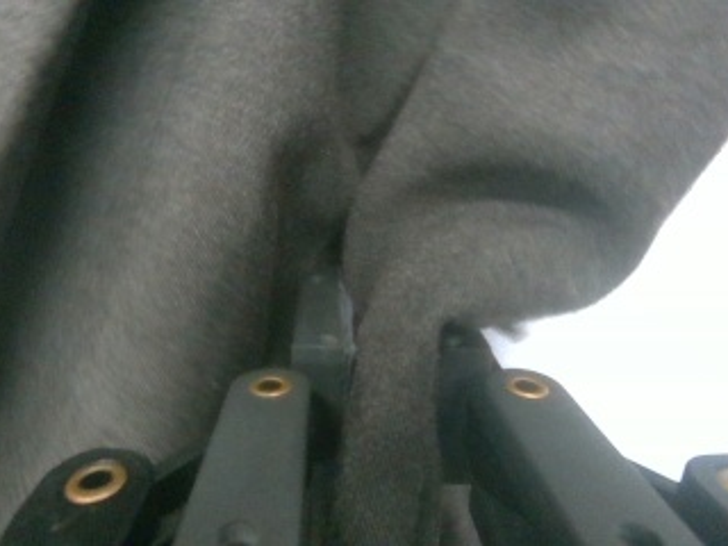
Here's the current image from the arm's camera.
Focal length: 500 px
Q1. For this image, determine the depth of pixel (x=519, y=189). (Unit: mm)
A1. 96 mm.

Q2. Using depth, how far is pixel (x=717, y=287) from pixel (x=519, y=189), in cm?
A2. 6.2 cm.

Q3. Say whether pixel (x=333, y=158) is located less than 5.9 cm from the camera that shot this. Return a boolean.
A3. False

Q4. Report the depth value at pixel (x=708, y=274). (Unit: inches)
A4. 4.8 in.

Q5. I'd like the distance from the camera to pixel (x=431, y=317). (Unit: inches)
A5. 3.6 in.

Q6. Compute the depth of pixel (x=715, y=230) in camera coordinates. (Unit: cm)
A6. 11.2 cm.

